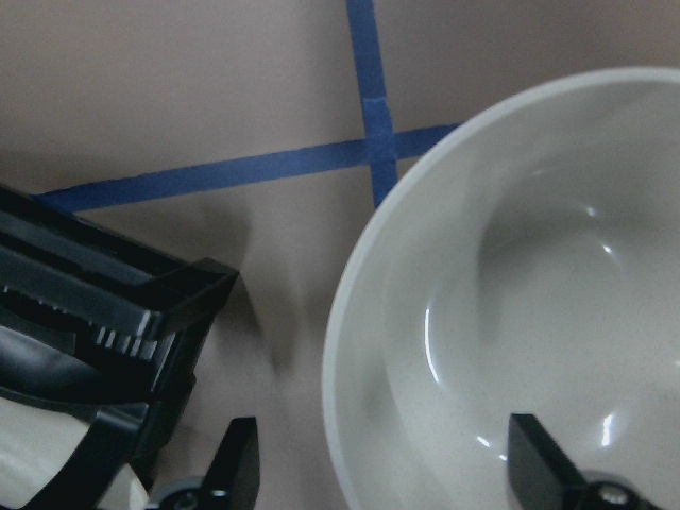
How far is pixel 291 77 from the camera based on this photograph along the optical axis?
0.19m

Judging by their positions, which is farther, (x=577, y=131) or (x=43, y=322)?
(x=43, y=322)

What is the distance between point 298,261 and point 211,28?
9.4 cm

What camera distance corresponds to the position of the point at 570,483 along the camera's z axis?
4.39 inches

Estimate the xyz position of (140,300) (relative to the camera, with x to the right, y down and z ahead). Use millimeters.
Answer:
(-50, 11, 123)

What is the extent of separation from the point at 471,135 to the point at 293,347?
0.11 metres

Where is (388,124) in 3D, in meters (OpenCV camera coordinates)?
(0.017, -0.051, 0.189)

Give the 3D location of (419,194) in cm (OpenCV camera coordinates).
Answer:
(2.3, -1.8, 14.7)

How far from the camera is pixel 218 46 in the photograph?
7.30 inches

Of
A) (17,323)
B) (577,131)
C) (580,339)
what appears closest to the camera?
(577,131)

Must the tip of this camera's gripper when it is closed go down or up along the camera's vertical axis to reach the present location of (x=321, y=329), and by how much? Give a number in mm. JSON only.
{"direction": "up", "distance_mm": 28}

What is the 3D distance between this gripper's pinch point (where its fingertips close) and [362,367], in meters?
0.02

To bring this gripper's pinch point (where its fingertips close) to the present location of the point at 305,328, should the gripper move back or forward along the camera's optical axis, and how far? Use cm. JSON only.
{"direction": "forward", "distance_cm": 3.7}

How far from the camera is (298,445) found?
0.661 feet

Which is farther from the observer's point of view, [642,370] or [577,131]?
[642,370]

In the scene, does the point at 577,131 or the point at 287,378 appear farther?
the point at 287,378

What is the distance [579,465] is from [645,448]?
0.03 m

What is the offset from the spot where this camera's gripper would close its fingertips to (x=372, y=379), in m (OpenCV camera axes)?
(-0.002, -0.013, 0.017)

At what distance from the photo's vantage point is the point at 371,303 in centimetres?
17.4

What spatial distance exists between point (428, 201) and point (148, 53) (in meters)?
0.12

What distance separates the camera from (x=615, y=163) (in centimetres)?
16.9

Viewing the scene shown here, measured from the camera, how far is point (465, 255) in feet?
0.63

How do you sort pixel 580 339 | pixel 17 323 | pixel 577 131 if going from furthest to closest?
pixel 580 339 > pixel 17 323 > pixel 577 131

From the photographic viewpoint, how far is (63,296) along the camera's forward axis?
0.12 meters

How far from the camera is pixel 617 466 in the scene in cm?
20.2

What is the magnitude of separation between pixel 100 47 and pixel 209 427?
0.505ft

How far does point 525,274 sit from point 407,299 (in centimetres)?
4.8
